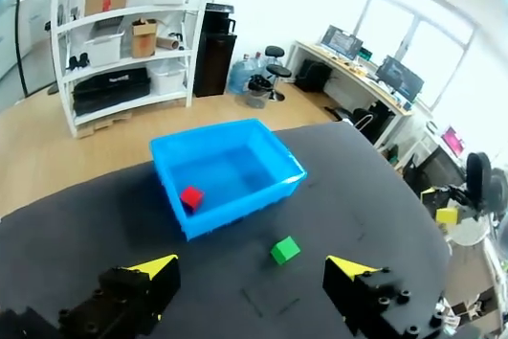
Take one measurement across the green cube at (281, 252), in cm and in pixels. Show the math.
Physical size ≈ 4.2 cm
Opposite edges: (273, 258), (296, 243)
Size in pixels = √((296 − 273)² + (258 − 243)²) = 27 px
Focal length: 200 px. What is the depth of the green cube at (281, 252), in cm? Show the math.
Depth = focal length × physical size ÷ size in pixels = 200 × 4.2 ÷ 27 = 31.1 cm
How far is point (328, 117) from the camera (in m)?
2.41
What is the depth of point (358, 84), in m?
2.27
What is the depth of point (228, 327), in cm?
22.2
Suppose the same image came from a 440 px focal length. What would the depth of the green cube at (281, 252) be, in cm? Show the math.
Depth = focal length × physical size ÷ size in pixels = 440 × 4.2 ÷ 27 = 68.4 cm
